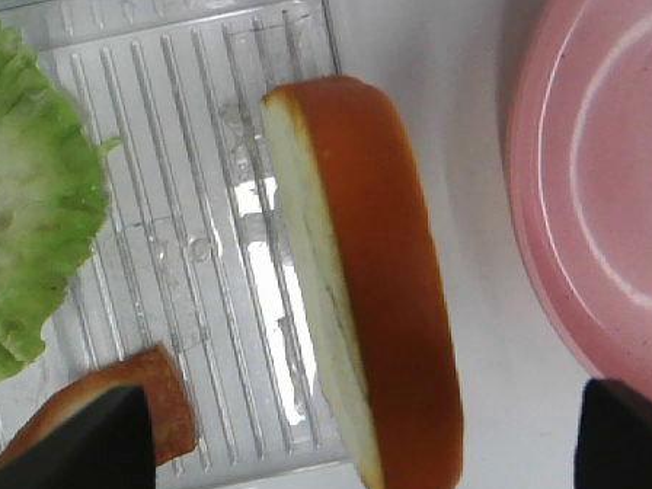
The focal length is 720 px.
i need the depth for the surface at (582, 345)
Roughly 25.3 cm.

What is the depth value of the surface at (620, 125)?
Roughly 25.5 cm.

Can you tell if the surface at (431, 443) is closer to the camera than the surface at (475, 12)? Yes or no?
Yes.

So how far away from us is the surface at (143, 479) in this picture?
Roughly 11.6 cm.

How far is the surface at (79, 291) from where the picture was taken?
Roughly 27.8 cm.

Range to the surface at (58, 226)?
Roughly 26.3 cm.

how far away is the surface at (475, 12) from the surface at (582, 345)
Roughly 12.6 cm.

